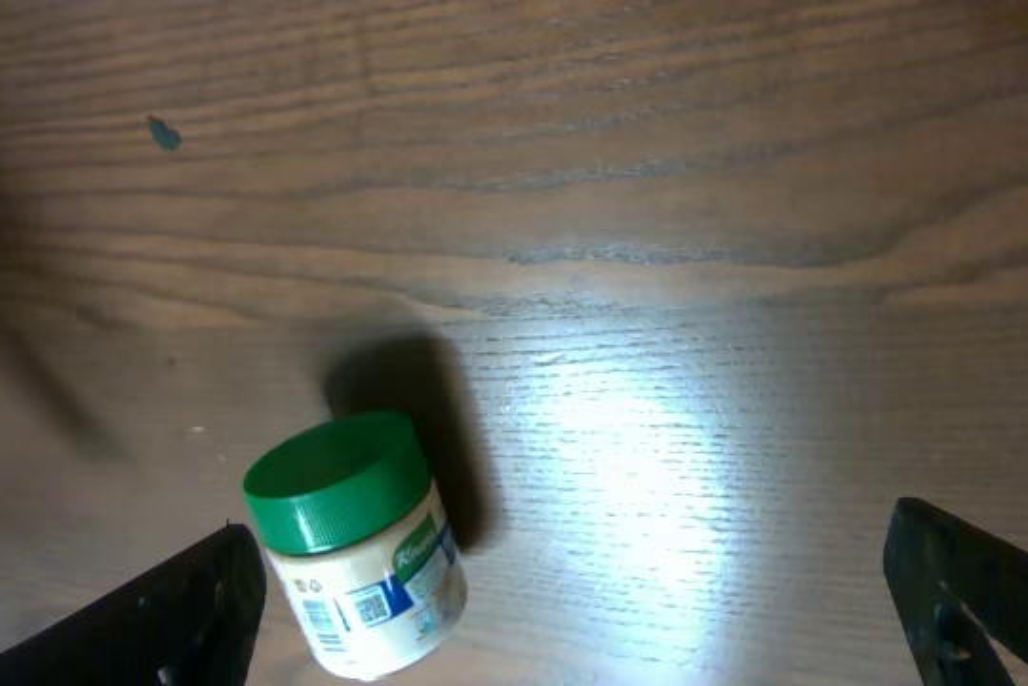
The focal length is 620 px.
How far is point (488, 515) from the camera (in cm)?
27.1
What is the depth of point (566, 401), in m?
0.240
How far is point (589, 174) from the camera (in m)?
0.206
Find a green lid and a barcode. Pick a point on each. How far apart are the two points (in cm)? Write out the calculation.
Green lid: pixel (341, 479), depth ≈ 21.1 cm
Barcode: pixel (316, 608), depth ≈ 21.8 cm
Difference across the image ≈ 4.9 cm
Depth difference = 21.8 - 21.1 = 0.7 cm
Straight-line distance = √(difference across the image² + depth difference²) = √(4.9² + 0.7²) = 4.9 cm
